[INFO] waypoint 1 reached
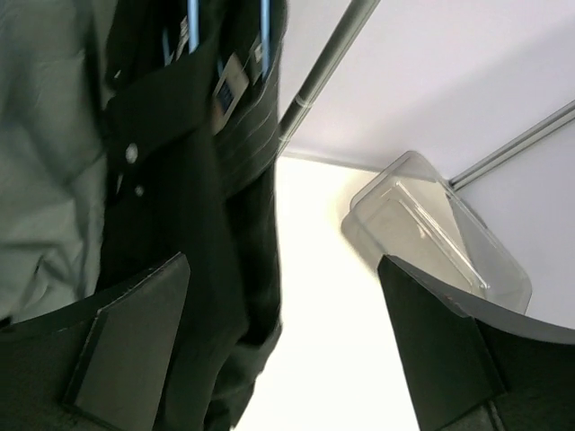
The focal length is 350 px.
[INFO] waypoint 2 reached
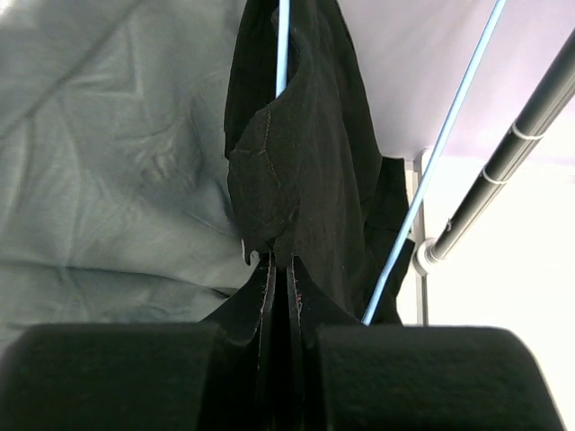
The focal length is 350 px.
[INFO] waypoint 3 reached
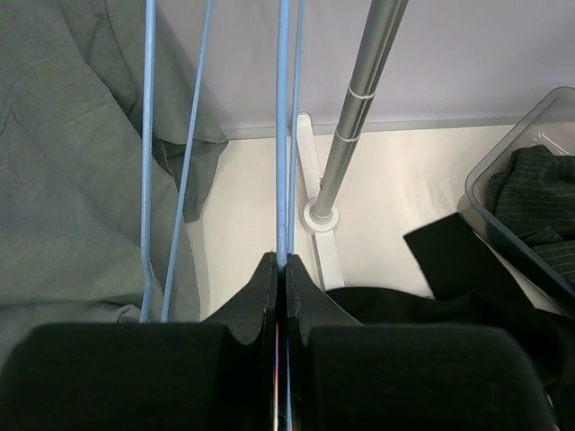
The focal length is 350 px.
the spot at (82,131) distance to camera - 323mm
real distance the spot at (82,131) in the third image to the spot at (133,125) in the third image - 70mm
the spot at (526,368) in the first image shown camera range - 59mm
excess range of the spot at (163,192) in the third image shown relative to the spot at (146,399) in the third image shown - 424mm
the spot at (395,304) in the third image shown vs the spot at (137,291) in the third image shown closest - The spot at (137,291) in the third image shown
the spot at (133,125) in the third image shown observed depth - 387mm
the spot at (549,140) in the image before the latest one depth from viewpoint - 513mm
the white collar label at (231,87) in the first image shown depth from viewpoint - 224mm
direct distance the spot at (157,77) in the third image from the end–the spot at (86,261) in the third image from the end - 300mm
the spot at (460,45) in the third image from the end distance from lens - 569mm
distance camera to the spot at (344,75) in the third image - 526mm
